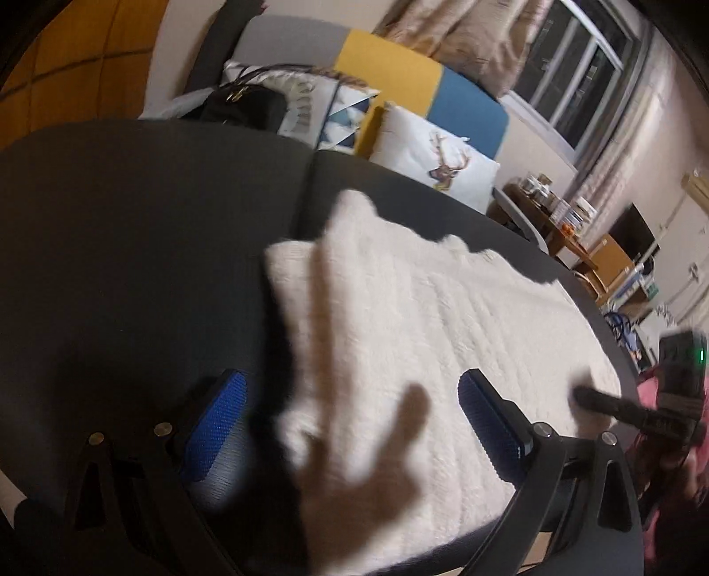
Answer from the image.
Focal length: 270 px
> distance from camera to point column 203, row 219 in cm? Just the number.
21.7
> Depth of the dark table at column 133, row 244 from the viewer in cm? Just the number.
17.0
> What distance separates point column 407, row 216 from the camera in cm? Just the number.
36.2
